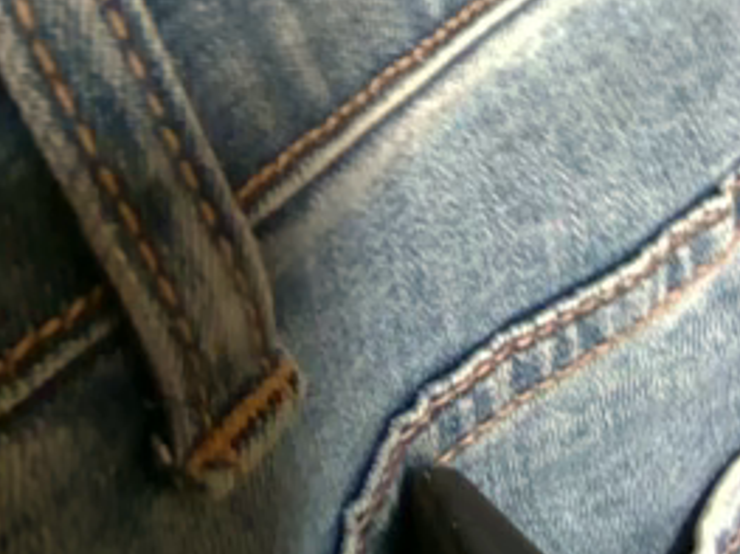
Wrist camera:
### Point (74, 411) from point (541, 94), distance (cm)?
5.4 cm

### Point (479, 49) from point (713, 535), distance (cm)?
6.1 cm

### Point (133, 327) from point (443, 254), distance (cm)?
3.0 cm

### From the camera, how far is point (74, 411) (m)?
0.069 m

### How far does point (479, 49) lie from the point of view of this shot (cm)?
8.9 cm

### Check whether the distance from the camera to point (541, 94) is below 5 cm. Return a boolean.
false

